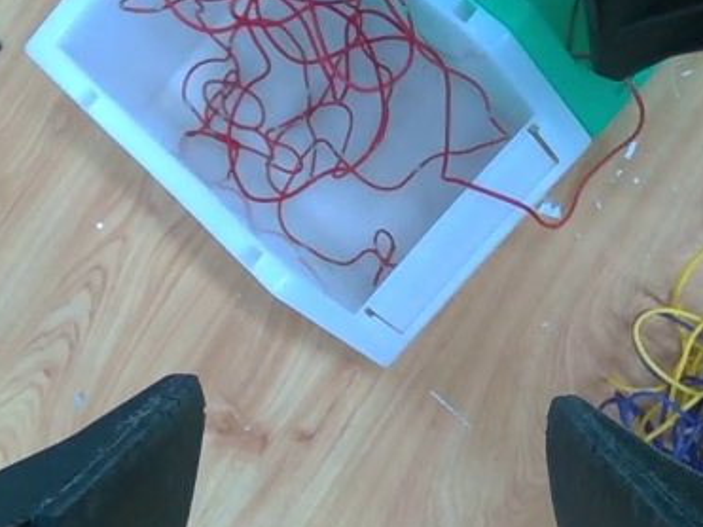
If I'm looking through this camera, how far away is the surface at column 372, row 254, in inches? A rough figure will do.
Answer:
It's 14 inches away.
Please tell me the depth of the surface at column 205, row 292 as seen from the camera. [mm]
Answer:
I'd estimate 377 millimeters.
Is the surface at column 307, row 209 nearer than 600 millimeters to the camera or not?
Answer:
yep
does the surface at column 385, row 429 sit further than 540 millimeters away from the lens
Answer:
nope
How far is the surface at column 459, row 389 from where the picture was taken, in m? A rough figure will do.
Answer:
I'd say 0.35 meters.
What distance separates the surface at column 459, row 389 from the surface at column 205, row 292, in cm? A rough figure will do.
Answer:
Close to 12 centimeters.
